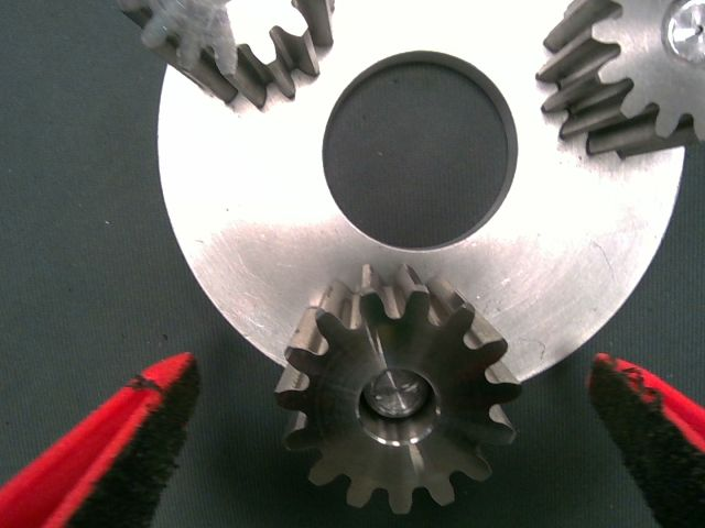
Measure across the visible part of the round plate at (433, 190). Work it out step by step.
Real size ~ 13.4 cm
Edge pixels: (163, 190), (676, 190)
Size in pixels = 676 - 163 = 513 px
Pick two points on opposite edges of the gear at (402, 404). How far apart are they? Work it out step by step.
Real size ~ 5.3 cm
Edge pixels: (306, 312), (482, 480)
Size in pixels = sqrt((482 - 306)**2 + (480 - 312)**2) = 243 px
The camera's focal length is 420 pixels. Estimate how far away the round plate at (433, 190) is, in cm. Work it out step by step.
Depth = focal length * real size / size in pixels = 420 * 13.4 / 513 = 11.0 cm
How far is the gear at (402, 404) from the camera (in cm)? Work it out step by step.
Depth = focal length * real size / size in pixels = 420 * 5.3 / 243 = 9.2 cm
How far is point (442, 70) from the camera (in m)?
0.11
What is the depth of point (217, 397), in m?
0.13
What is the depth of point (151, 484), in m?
0.07
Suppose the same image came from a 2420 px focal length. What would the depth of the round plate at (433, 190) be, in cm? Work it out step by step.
Depth = focal length * real size / size in pixels = 2420 * 13.4 / 513 = 63.2 cm
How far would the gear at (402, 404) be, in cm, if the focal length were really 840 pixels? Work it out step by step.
Depth = focal length * real size / size in pixels = 840 * 5.3 / 243 = 18.3 cm
